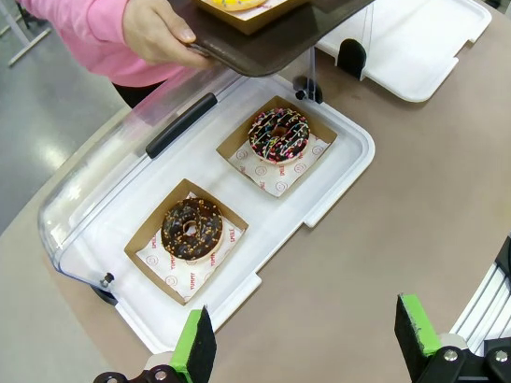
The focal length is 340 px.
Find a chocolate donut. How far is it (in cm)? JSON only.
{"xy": [196, 212], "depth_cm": 46.1}
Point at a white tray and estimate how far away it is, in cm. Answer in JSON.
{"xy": [155, 317], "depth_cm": 43.6}
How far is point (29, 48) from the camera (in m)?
1.989
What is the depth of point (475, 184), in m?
0.517
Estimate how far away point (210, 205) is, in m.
0.468
